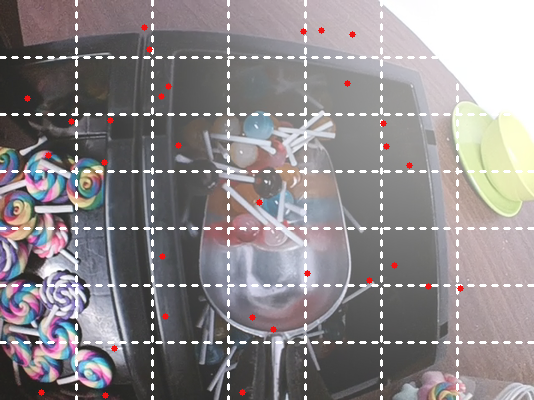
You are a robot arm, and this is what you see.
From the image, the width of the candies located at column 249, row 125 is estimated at 1.4 cm.
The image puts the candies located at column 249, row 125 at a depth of 12.8 cm.
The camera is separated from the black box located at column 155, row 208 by 7.2 cm.
